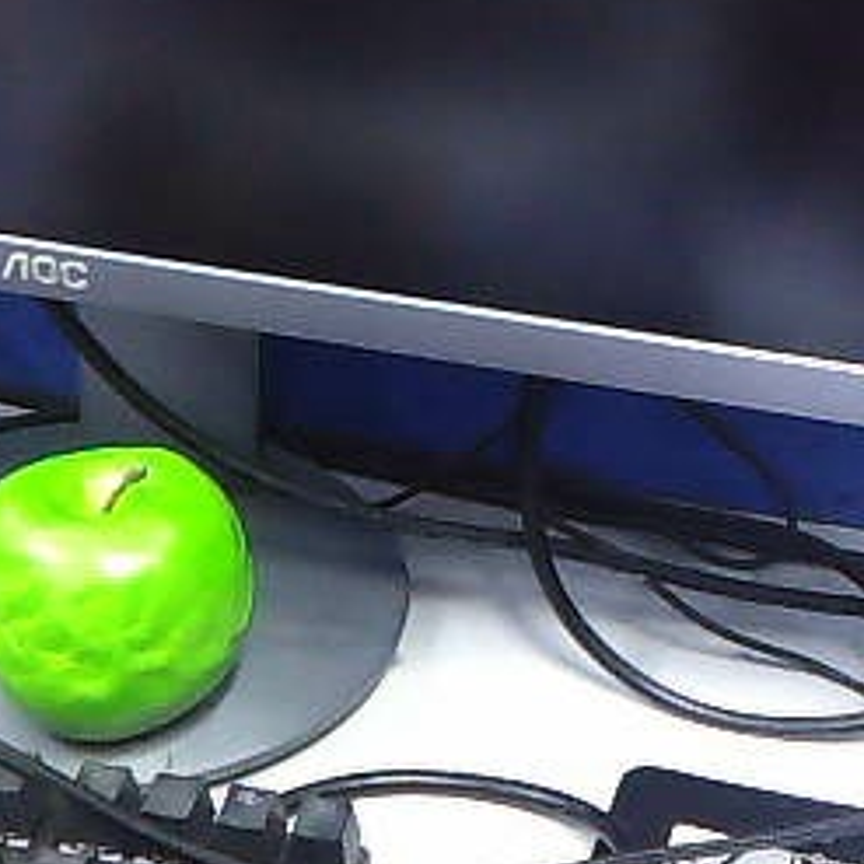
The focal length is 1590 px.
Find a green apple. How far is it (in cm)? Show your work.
Location: (106, 557)
Edge pixels: (72, 452), (142, 734)
Span in the image = √((142 - 72)² + (734 - 452)²) = 291 px
True span ≈ 8.0 cm
Depth = focal length · true span / span in the image = 1590 · 8.0 / 291 = 43.7 cm
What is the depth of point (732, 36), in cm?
36.2
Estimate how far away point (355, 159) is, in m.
0.394
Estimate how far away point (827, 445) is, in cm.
58.4
